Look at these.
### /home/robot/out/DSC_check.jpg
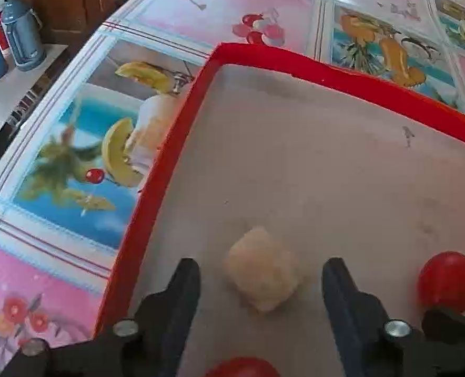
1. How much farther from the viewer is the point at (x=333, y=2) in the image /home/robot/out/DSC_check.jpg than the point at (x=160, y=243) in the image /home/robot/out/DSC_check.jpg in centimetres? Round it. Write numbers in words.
thirteen centimetres
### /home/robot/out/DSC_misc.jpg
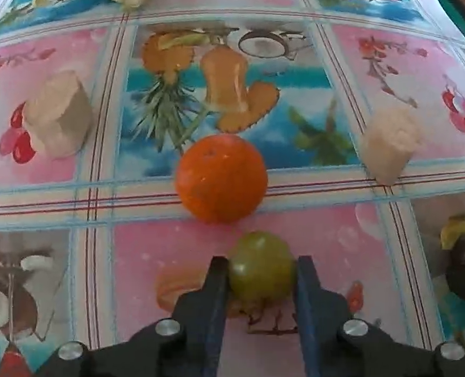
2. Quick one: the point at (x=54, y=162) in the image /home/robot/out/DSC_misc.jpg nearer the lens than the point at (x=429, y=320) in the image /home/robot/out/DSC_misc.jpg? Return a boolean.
false
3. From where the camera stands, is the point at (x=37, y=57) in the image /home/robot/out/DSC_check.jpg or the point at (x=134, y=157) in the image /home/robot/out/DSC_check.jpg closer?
the point at (x=134, y=157) in the image /home/robot/out/DSC_check.jpg
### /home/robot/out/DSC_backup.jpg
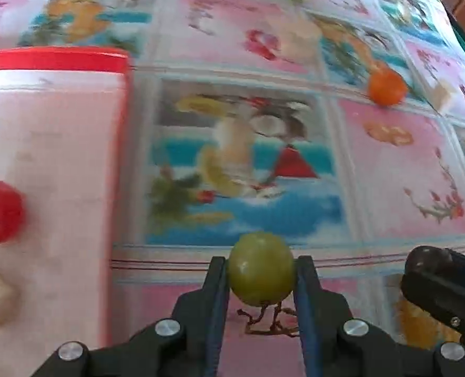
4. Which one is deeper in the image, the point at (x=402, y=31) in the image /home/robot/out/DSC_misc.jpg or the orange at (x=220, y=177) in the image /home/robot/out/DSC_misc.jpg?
the point at (x=402, y=31) in the image /home/robot/out/DSC_misc.jpg
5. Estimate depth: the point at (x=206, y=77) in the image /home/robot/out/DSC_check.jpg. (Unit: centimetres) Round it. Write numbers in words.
sixteen centimetres
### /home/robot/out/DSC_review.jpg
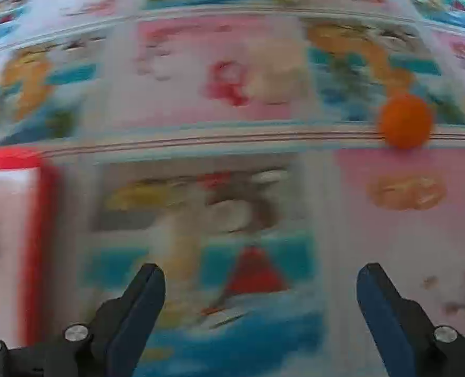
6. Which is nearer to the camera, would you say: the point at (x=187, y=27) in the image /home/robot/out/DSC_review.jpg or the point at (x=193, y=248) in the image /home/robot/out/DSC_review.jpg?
the point at (x=193, y=248) in the image /home/robot/out/DSC_review.jpg
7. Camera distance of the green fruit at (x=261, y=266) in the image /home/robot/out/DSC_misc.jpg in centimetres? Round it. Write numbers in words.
eleven centimetres
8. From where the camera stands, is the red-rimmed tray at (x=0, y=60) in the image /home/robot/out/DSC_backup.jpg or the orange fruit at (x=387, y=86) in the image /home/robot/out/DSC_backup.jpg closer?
the red-rimmed tray
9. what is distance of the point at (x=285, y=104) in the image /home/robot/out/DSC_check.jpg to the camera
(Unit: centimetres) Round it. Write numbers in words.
eighteen centimetres
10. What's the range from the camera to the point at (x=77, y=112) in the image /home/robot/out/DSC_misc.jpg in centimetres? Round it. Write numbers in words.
thirteen centimetres
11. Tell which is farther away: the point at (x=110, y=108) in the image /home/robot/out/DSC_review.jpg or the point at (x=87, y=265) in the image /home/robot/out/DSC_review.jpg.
the point at (x=110, y=108) in the image /home/robot/out/DSC_review.jpg
